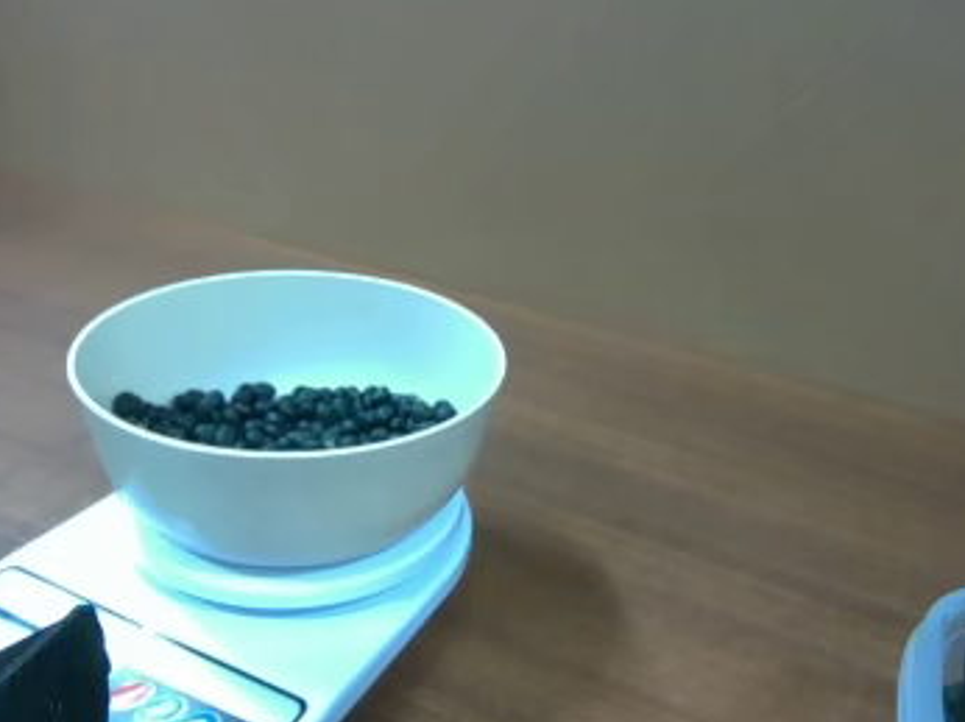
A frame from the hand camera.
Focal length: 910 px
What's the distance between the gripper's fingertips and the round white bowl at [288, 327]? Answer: 0.364 m away.
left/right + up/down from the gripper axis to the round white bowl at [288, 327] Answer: It's 0.127 m left and 0.104 m down.
